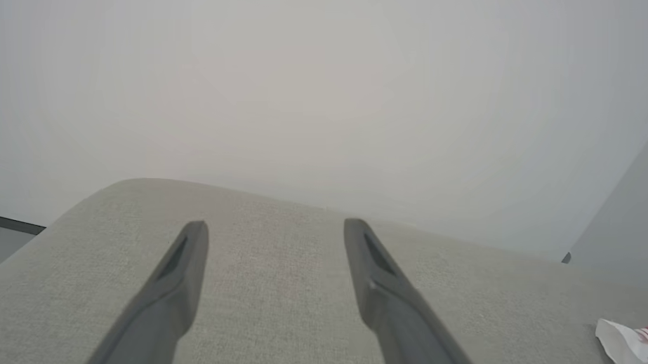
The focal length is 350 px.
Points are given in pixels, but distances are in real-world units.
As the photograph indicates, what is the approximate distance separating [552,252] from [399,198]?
0.37 metres

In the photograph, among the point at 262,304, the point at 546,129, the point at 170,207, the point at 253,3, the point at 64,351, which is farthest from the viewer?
the point at 546,129

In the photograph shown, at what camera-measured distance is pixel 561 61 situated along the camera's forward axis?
620mm

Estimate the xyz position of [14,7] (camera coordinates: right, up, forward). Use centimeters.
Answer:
(-56.4, 32.2, 53.9)

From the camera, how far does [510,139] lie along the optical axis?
2.267 ft

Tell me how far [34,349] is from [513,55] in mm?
734

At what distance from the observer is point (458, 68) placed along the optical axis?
2.038 feet

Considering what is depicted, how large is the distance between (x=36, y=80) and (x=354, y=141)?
648 mm

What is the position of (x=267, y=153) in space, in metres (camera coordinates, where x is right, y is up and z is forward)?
(-0.116, 0.057, 0.695)

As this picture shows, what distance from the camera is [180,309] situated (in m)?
0.08

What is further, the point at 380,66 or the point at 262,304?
the point at 380,66

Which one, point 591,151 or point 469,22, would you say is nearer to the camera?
point 469,22

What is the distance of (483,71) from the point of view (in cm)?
62.6

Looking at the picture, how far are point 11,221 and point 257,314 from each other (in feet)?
2.98

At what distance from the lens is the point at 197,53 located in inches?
23.41

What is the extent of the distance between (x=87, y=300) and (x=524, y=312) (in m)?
0.41

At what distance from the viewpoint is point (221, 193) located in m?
0.46

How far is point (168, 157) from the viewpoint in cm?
69.7

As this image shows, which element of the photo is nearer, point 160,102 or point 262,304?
point 262,304

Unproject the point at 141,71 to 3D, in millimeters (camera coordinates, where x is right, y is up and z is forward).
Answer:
(-345, 209, 608)

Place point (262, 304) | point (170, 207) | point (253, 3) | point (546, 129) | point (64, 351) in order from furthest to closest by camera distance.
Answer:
point (546, 129), point (253, 3), point (170, 207), point (262, 304), point (64, 351)

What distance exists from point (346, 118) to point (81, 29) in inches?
20.36

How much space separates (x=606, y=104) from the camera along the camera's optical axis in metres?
0.66
